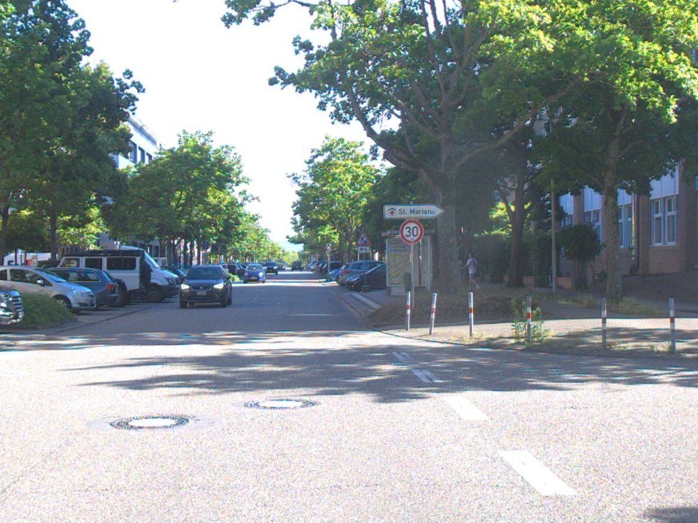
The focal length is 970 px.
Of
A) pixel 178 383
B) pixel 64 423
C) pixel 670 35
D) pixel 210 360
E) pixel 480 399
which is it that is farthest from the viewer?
pixel 670 35

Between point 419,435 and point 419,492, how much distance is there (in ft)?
6.91

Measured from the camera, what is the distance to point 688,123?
26.3 meters

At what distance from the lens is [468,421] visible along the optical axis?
9.08 metres

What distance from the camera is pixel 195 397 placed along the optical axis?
10837 millimetres

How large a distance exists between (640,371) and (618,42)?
8.95m

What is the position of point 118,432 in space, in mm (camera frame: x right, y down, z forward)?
(-2066, 1456, 8637)

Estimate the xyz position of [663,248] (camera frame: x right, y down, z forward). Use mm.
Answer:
(14959, -578, 46699)

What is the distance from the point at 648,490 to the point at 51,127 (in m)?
22.3

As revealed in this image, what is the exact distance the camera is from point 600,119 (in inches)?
1234

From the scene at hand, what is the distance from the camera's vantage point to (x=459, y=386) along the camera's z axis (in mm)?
11633

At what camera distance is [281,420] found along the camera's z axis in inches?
362

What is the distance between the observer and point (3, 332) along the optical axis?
22.8 metres

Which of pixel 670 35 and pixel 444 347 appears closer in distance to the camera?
pixel 444 347

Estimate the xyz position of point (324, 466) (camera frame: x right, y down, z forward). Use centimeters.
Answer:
(-18, 142, 702)

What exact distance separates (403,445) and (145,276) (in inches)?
1169

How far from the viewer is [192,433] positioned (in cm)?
856

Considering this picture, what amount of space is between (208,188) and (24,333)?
47285mm

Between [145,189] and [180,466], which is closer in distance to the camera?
[180,466]

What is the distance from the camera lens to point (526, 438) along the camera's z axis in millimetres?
8249

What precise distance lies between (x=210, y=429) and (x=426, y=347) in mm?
9037

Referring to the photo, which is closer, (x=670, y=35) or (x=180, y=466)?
(x=180, y=466)

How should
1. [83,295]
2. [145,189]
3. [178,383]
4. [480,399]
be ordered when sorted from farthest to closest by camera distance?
[145,189] > [83,295] > [178,383] > [480,399]
